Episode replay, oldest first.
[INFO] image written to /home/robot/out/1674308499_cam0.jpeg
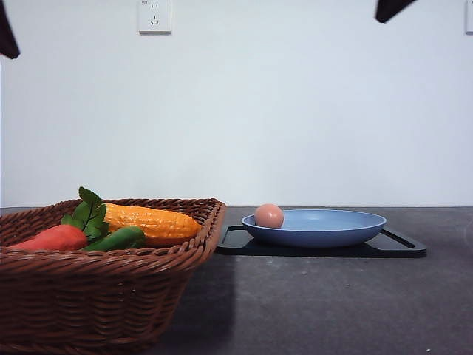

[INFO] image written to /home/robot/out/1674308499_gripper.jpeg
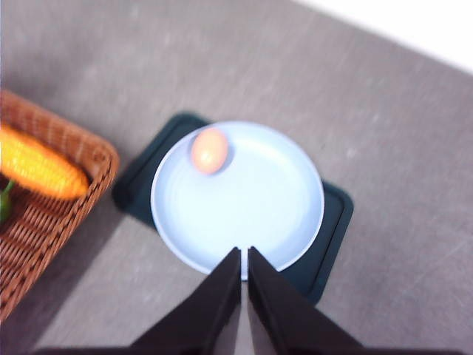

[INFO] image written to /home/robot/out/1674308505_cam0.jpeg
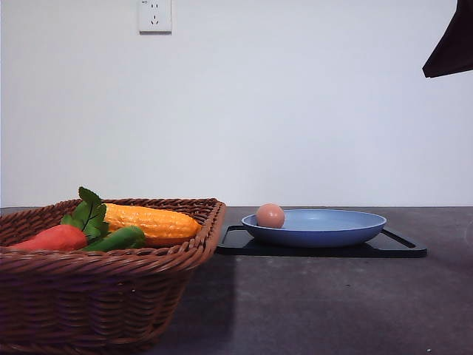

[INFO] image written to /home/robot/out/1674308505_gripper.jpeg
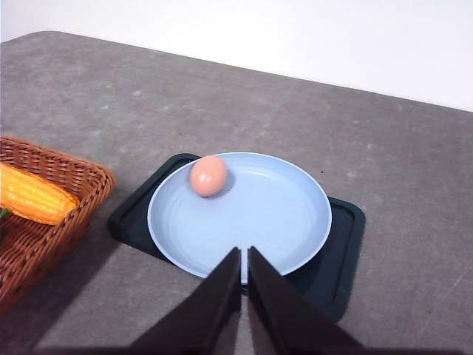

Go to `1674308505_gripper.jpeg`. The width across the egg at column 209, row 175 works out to 5.1cm.
